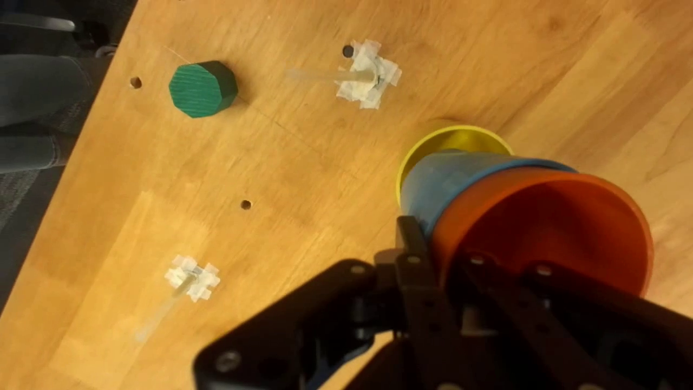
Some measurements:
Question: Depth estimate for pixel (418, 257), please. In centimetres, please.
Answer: The camera is separated from pixel (418, 257) by 12.9 cm.

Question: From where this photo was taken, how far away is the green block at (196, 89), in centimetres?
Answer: From the viewpoint of this photo, the green block at (196, 89) is 28.5 cm away.

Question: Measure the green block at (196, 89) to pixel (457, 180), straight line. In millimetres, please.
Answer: Taking depth into account, the green block at (196, 89) and pixel (457, 180) are 209 mm apart.

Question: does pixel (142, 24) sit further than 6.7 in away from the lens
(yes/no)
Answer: yes

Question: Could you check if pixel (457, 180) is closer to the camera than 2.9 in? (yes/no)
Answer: no

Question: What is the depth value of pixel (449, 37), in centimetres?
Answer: In this image, the depth of pixel (449, 37) is roughly 29.7 cm.

